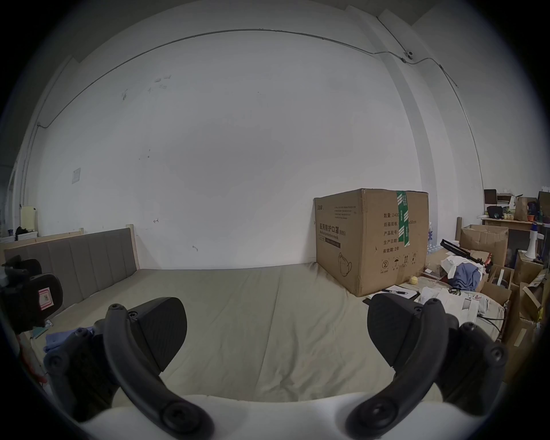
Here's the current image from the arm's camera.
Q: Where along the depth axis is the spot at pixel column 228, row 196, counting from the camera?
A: ~44.9 in.
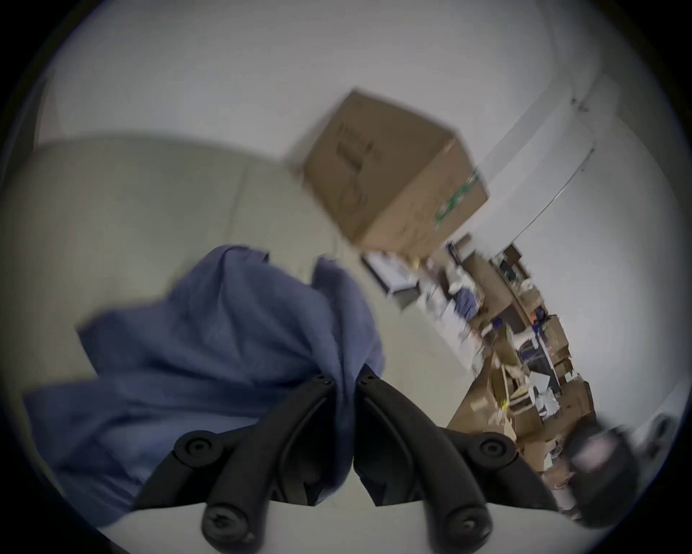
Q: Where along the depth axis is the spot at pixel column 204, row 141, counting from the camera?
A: ~22.0 in.
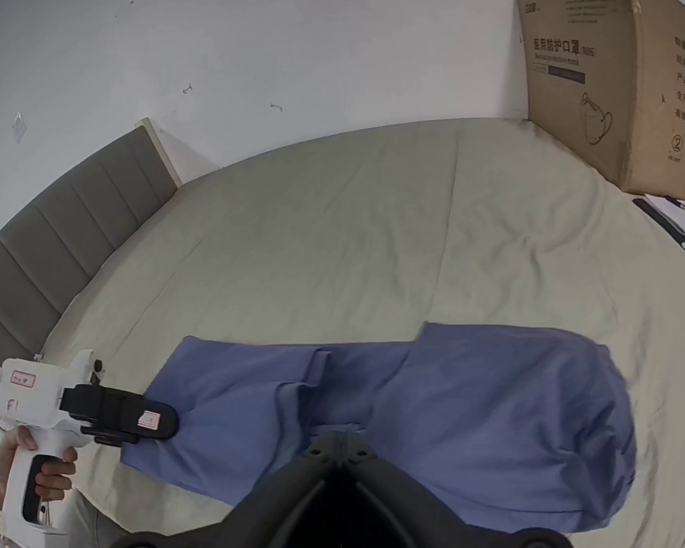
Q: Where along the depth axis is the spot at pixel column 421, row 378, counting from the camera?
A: ~8.8 in.
